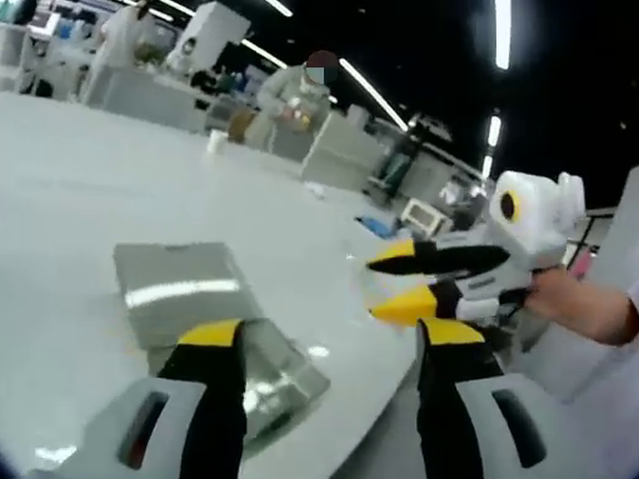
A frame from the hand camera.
[request] What's the spatial distance between the surface at [334, 402] and the surface at [121, 249], in centimeters?
[reply] 31.4
[request] Let me know the depth of the surface at [119, 201]. [centimeters]
[reply] 39.7
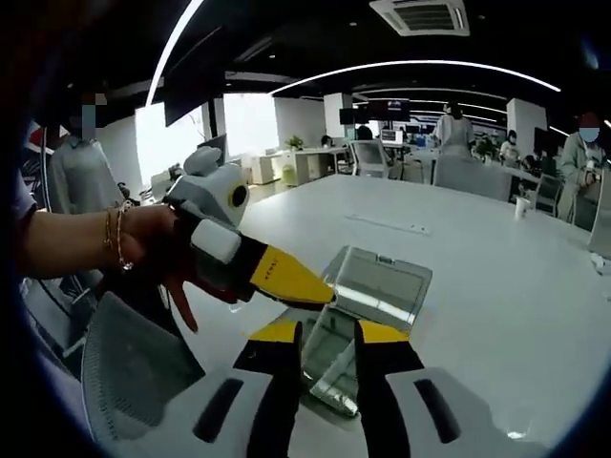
[request] What's the spatial distance between the surface at [176, 343] and the surface at [431, 124], in centimeters?
[reply] 640.6
[request] Let me know the depth of the surface at [433, 95]. [centimeters]
[reply] 387.5
